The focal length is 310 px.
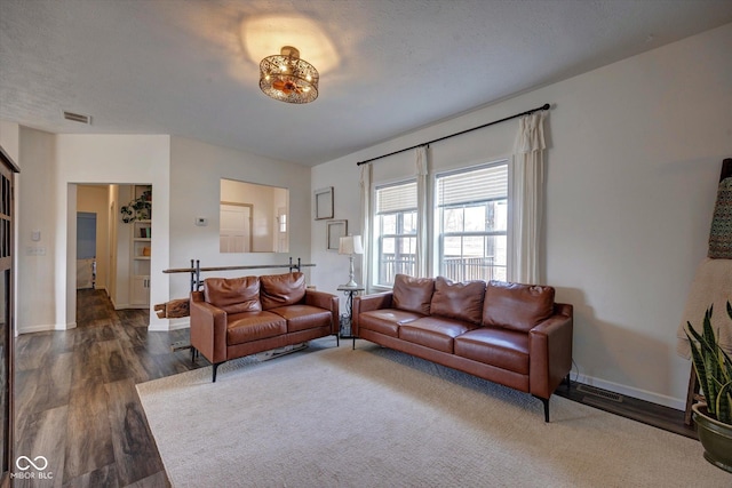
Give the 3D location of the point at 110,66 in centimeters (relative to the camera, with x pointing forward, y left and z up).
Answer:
(277, 228, 158)

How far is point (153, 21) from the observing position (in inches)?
87.0

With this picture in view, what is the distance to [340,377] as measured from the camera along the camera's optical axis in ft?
9.73

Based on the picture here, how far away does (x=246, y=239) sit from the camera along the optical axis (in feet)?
24.8

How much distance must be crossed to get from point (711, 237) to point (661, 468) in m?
1.57

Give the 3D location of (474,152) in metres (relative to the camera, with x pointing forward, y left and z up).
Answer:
(3.69, -1.28, 1.09)

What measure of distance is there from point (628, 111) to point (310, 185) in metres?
5.02

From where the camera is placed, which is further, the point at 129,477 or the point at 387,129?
the point at 387,129

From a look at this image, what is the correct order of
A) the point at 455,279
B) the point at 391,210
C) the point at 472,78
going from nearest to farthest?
the point at 472,78 < the point at 455,279 < the point at 391,210

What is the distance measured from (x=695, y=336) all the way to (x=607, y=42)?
2.23 metres

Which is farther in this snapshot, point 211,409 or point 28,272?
point 28,272

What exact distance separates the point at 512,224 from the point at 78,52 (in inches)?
167

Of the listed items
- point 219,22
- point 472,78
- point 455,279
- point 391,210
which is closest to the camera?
point 219,22

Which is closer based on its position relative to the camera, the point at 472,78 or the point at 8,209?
the point at 8,209

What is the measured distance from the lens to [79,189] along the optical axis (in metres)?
8.00

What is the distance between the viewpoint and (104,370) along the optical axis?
307 cm

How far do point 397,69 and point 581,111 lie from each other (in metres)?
1.76

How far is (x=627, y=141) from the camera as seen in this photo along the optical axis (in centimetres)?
265

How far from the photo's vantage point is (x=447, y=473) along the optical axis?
1.73 m

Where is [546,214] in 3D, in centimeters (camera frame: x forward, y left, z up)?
(312, -181, 30)

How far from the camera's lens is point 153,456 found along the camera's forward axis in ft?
6.10

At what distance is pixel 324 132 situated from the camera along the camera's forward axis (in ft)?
14.4

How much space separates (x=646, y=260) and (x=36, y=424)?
15.5ft
